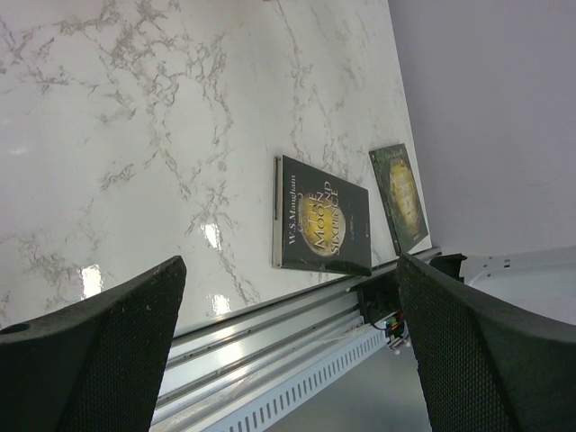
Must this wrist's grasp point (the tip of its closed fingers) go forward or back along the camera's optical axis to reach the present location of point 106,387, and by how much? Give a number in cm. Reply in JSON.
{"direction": "back", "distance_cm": 6.1}

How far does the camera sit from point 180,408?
333 millimetres

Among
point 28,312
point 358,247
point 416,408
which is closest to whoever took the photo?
point 28,312

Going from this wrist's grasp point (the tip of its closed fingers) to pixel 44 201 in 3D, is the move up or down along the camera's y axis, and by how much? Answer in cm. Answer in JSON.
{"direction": "up", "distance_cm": 3.2}

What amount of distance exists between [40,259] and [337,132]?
0.473m

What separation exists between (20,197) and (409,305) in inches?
11.51

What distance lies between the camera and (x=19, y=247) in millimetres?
264

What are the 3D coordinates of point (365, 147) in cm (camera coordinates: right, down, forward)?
(14.1, -13.5, 68.1)

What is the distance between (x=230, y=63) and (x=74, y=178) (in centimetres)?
25.0

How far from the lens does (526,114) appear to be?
746mm

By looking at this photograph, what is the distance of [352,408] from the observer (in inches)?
20.76

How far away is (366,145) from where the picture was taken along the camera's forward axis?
27.00 inches

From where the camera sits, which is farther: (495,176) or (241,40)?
(495,176)

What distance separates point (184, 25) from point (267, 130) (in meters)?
0.159

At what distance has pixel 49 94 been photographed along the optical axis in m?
0.295

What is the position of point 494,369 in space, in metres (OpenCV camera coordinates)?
(0.045, 0.034, 0.077)

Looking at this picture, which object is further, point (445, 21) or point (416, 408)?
point (445, 21)

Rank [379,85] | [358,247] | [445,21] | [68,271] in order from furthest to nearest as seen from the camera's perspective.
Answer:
[445,21]
[379,85]
[358,247]
[68,271]

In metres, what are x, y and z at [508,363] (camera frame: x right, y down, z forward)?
(0.045, 0.030, 0.072)

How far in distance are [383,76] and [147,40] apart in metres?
0.576

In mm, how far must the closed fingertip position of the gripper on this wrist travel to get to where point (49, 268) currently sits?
230

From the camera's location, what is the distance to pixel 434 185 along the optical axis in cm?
88.2

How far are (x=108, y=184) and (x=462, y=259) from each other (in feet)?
1.649

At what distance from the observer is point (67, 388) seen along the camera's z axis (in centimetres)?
7.3

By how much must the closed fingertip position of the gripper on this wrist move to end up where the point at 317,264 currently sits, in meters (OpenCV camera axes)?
(0.035, 0.047, 0.342)

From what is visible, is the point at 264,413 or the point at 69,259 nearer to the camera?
the point at 69,259

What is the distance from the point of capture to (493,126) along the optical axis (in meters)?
0.787
